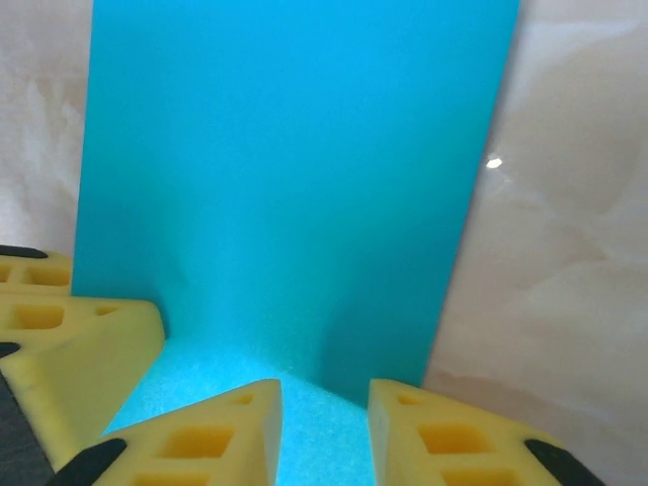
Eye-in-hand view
Operator: Of the spot at pixel <479, 63> and the spot at pixel <144, 142>, which one is farther from the camera? Return JSON.
Robot: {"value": "spot at pixel <144, 142>"}
Operator: Please report the distance between the lens and the spot at pixel <571, 143>. (Unit: cm) Return JSON.
Robot: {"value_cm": 6.5}
Operator: Estimate the camera's range to the spot at pixel <330, 67>. (Unit: cm) Return JSON.
Robot: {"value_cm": 8.2}
